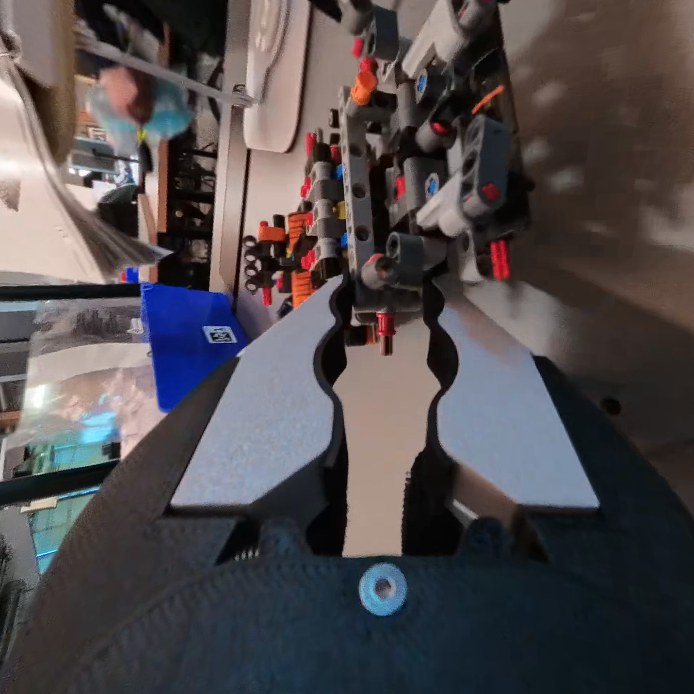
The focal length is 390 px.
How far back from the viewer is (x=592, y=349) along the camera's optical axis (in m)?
0.120

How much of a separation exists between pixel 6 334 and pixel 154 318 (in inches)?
14.89

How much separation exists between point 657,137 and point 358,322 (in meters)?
0.112

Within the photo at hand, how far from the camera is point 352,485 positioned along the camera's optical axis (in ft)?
0.891

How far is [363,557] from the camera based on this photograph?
55 millimetres

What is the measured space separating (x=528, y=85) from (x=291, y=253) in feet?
0.391

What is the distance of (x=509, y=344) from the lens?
0.308 ft

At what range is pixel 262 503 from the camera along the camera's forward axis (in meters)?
0.067

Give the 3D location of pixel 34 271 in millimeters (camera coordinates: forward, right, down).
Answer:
(365, -265, -68)

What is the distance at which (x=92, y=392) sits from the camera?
37.3 centimetres

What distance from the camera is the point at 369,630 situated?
0.048 metres

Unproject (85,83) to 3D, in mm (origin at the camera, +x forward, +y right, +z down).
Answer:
(1106, -707, -731)

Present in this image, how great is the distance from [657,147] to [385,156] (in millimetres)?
87

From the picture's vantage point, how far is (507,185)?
0.297 feet

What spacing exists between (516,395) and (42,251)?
39.6cm

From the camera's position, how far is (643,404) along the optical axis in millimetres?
107

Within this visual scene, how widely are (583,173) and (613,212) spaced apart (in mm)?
18

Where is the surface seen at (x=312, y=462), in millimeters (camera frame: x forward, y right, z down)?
(72, -5, 20)
